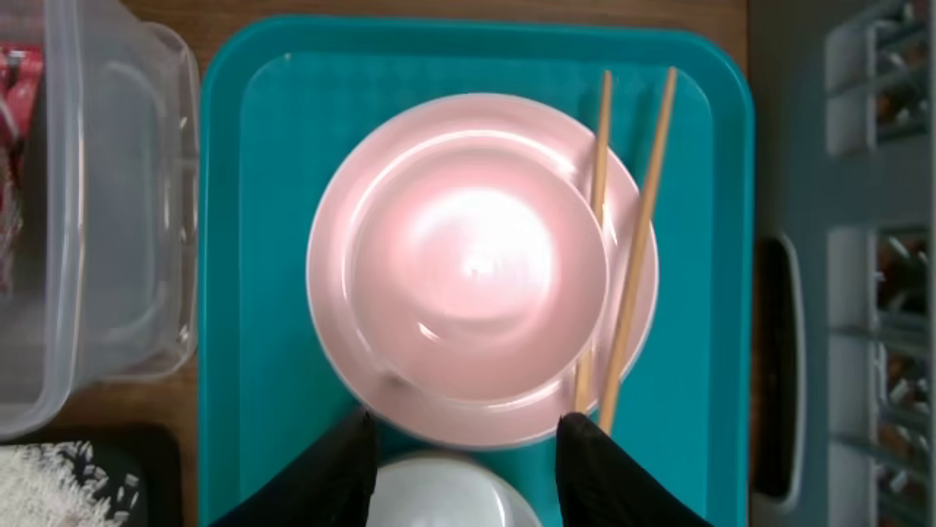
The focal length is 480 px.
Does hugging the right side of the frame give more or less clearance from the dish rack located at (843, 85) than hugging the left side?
Less.
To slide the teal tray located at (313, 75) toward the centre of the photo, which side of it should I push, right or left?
Left.
